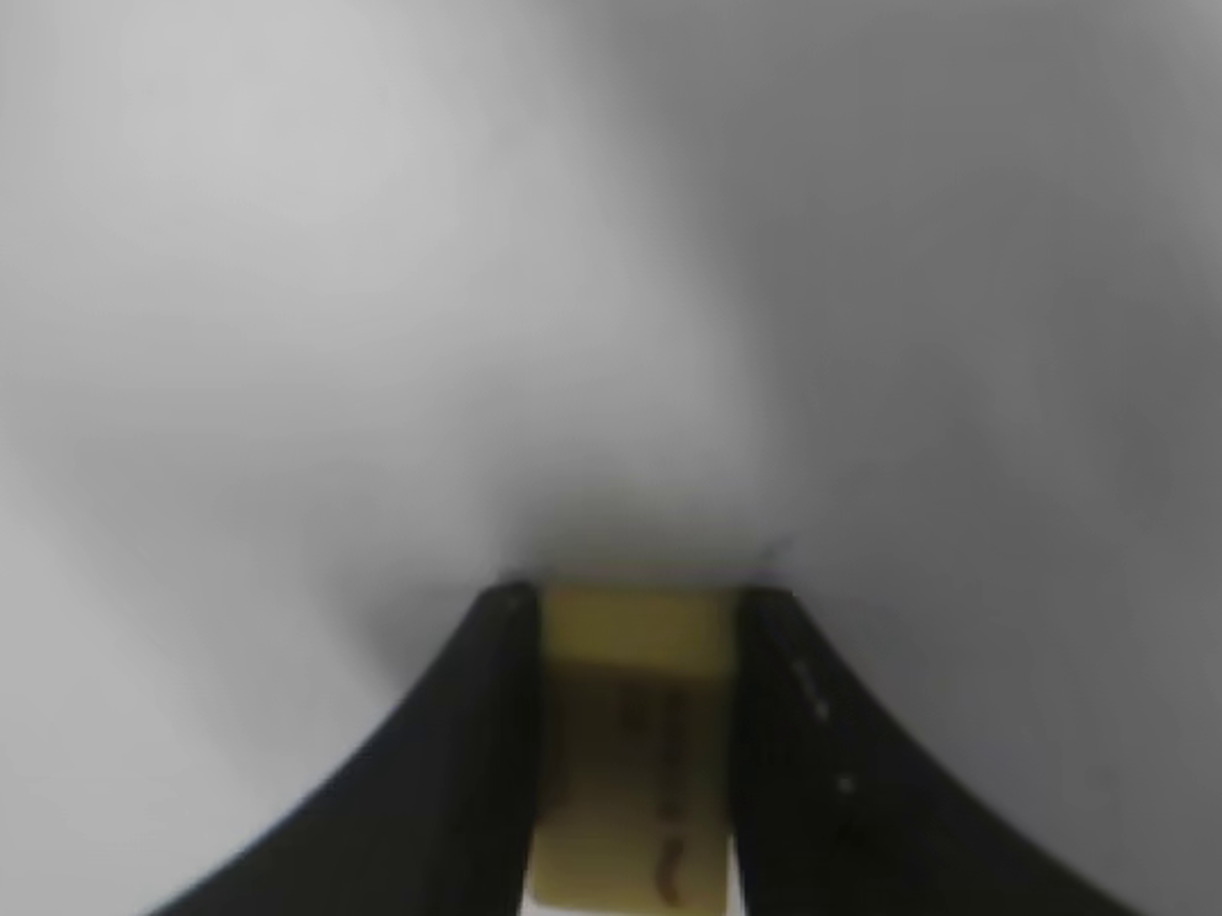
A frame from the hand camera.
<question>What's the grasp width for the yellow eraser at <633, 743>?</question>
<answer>1.8 cm</answer>
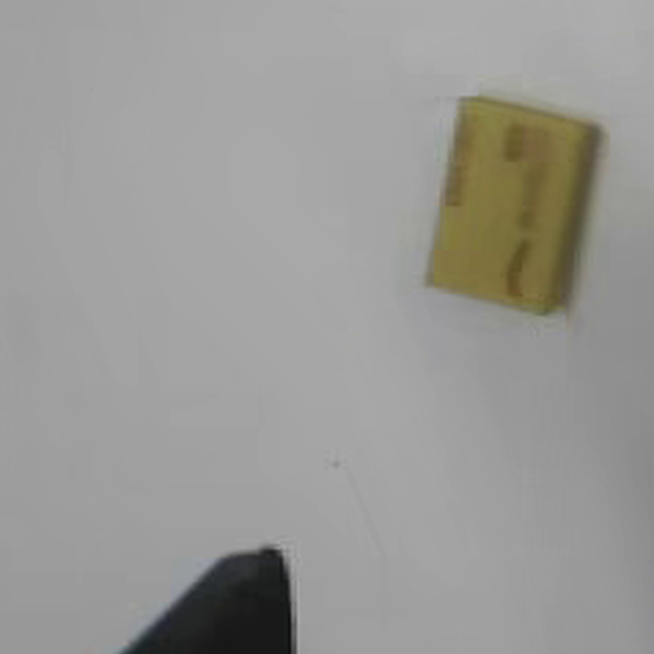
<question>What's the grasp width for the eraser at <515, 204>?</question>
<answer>2.3 cm</answer>
